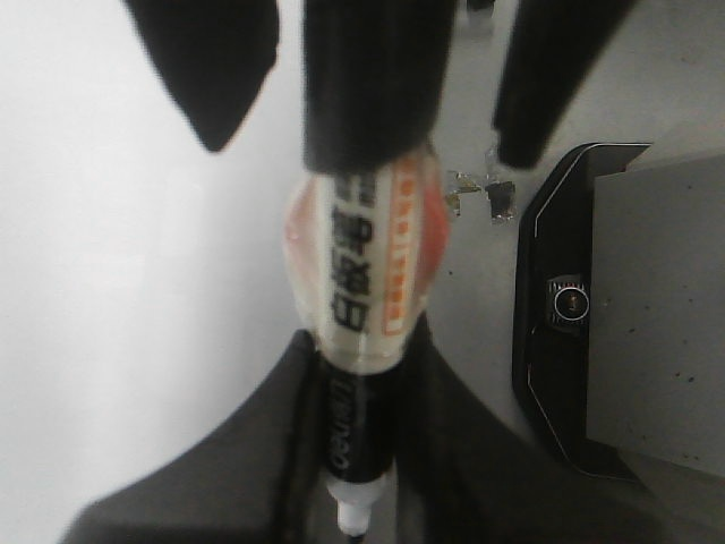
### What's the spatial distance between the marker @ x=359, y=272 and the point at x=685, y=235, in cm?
About 63.5 centimeters.

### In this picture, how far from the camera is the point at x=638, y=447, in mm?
About 663 millimeters.

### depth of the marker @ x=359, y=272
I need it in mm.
About 89 millimeters.

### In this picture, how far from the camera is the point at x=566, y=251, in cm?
About 89.0 centimeters.

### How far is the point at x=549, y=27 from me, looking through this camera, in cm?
About 6.3 centimeters.

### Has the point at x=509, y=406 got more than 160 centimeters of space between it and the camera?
No.

